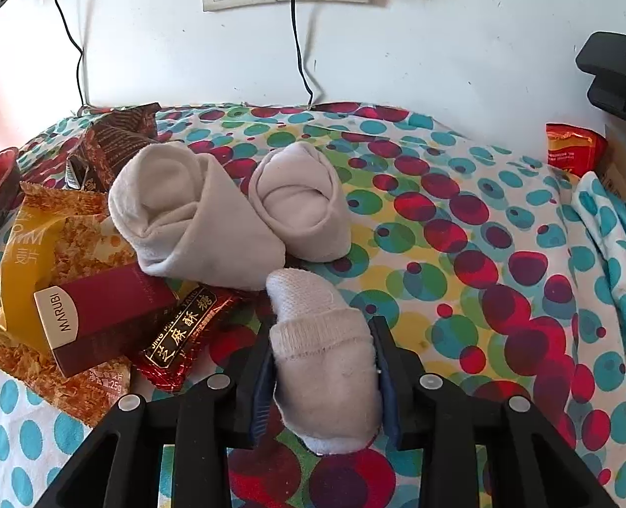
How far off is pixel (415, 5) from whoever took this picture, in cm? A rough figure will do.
I'd estimate 18 cm.

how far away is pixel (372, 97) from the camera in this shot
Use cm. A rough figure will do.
Pixel (372, 97) sits about 27 cm away.

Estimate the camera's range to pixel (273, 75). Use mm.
It's roughly 278 mm from the lens.

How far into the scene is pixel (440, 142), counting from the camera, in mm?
The camera is 247 mm from pixel (440, 142).

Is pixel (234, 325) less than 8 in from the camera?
yes

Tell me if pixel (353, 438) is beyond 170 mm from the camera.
no

